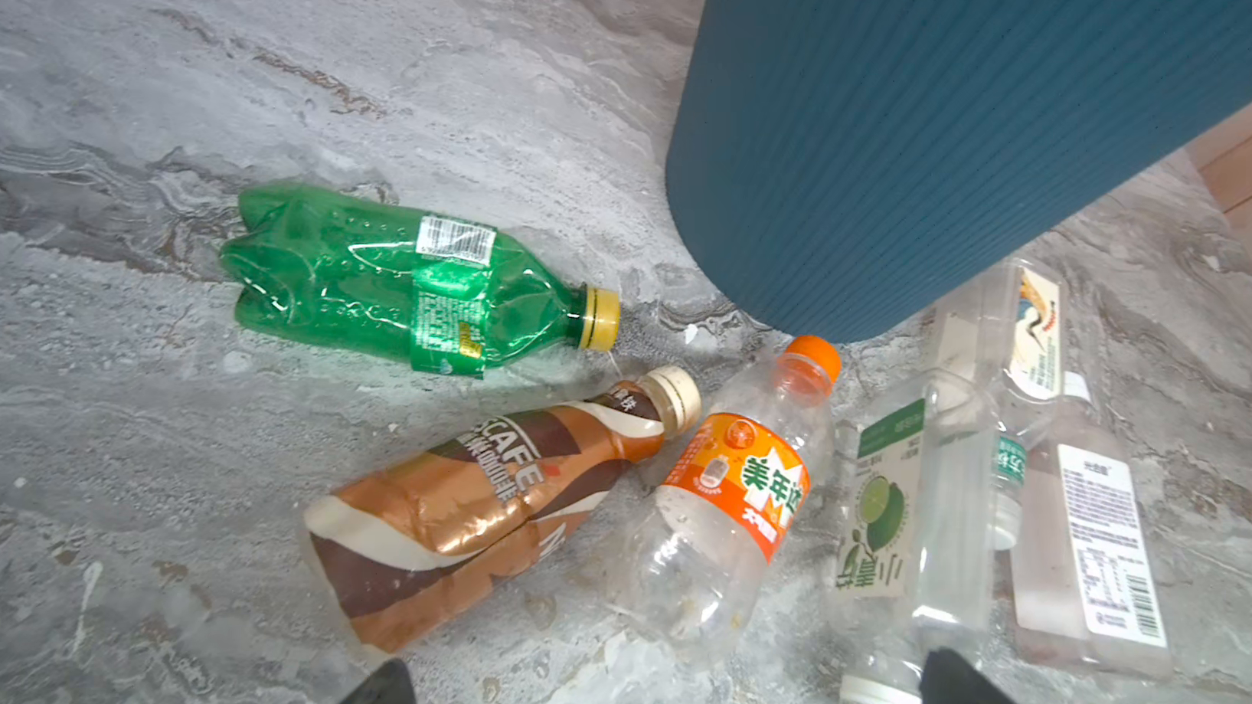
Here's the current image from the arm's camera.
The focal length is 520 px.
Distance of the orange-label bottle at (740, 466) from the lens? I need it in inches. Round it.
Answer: 8 in
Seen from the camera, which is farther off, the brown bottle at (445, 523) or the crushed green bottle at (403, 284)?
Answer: The crushed green bottle
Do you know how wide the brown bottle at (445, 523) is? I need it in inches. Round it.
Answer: 2 in
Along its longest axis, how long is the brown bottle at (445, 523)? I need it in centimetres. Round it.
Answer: 16 cm
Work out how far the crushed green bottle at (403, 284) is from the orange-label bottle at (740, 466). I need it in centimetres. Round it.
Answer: 16 cm
